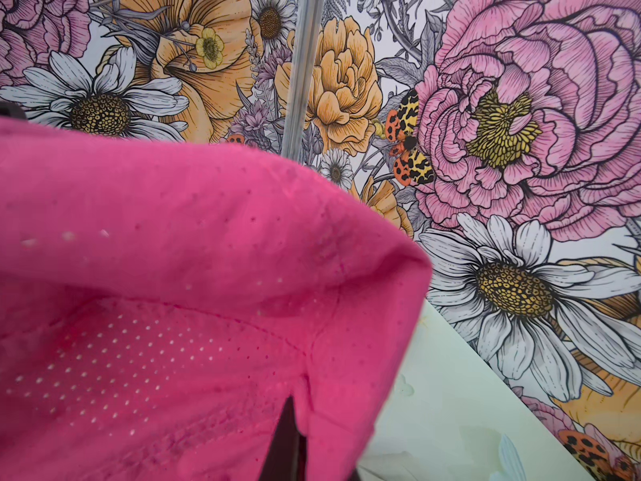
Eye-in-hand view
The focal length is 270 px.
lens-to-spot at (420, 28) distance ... 447 mm.
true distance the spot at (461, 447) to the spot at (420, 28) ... 586 mm.
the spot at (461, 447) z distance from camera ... 374 mm.
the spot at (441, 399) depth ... 412 mm.
